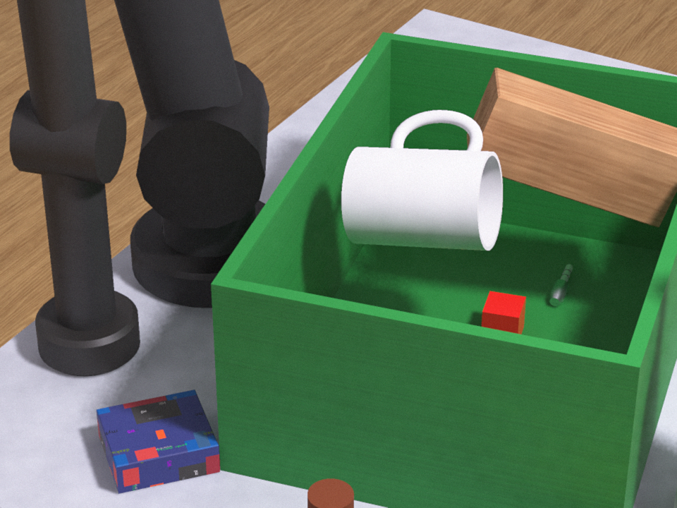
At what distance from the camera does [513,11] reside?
3.455 meters

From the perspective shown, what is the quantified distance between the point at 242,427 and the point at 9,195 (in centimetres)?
167.3

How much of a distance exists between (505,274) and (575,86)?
0.171m

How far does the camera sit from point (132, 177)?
9.713 feet

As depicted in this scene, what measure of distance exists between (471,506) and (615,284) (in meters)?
0.329

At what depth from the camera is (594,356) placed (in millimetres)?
1188

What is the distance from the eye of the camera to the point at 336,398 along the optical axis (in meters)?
1.277

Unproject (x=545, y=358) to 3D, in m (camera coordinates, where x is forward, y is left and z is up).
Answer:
(1.199, -0.137, -0.069)

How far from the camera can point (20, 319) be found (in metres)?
2.635

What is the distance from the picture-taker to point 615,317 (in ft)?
4.944

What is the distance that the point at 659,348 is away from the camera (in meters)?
1.295

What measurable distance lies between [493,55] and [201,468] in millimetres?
446

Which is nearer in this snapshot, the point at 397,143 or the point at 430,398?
the point at 430,398

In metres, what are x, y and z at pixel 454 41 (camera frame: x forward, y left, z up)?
(1.922, -0.123, 0.226)

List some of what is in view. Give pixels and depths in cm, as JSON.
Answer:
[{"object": "plug", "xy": [560, 287], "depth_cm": 152.1}, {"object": "box", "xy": [157, 441], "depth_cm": 133.9}]

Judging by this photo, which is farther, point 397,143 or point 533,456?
point 397,143

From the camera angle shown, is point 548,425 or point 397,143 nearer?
point 548,425

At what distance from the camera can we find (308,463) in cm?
132.0
